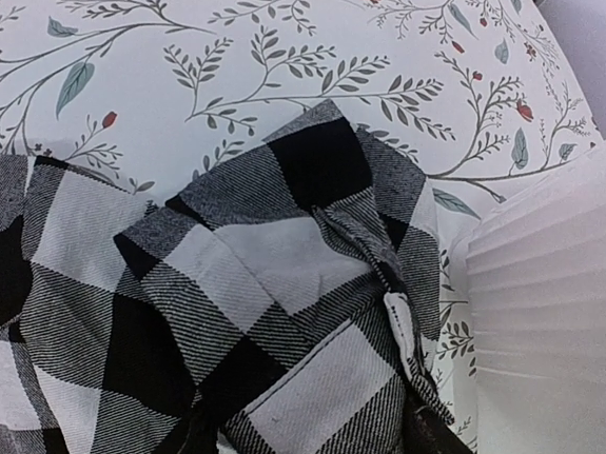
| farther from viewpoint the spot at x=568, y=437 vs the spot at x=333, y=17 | The spot at x=333, y=17. |
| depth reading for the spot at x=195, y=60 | 16 cm. |
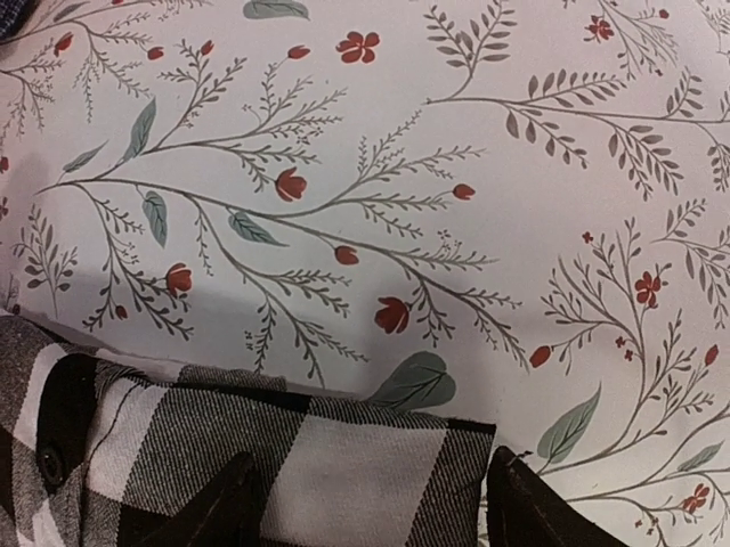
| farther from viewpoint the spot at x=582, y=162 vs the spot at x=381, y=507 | The spot at x=582, y=162. |
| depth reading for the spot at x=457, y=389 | 12 cm. |
